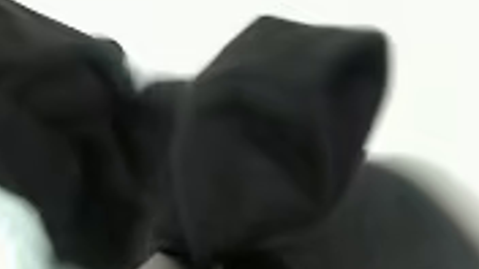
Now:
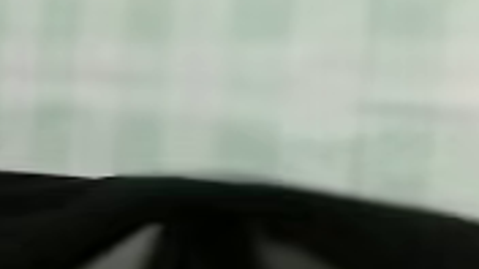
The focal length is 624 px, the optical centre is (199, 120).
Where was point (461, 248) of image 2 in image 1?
out of view
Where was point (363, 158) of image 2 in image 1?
out of view
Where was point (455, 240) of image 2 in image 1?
out of view
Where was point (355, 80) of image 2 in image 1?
out of view
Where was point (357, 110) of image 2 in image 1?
out of view
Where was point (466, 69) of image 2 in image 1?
out of view
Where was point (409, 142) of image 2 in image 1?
out of view
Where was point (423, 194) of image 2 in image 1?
out of view
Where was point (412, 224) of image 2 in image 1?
out of view
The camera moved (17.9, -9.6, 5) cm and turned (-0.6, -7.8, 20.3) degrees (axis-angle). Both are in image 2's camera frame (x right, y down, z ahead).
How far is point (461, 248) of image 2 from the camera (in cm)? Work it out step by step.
Match in image 1: out of view, so can't triangulate
Depth by eye ≈ 26.8 cm
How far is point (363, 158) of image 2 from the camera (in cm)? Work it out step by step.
Match in image 1: out of view, so can't triangulate
Depth by eye ≈ 29.7 cm
